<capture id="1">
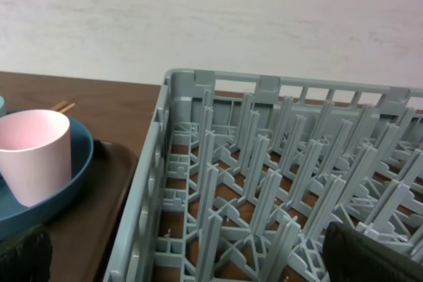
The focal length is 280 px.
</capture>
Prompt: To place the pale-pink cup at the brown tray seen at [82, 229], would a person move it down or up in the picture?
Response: Down

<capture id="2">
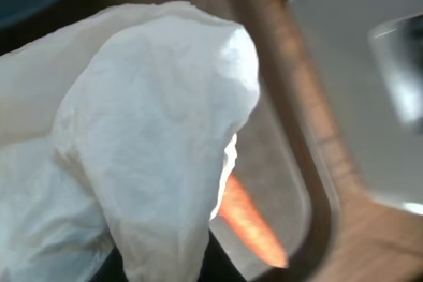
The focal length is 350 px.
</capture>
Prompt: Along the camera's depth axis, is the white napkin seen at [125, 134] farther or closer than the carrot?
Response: Closer

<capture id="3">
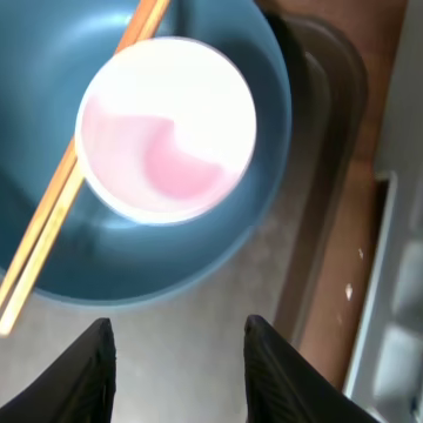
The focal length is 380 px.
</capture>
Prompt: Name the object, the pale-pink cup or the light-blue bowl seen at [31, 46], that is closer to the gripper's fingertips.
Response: The pale-pink cup

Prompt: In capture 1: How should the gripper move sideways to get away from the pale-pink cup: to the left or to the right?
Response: Right

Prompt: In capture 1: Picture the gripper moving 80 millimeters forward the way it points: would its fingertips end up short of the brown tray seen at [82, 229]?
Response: Yes

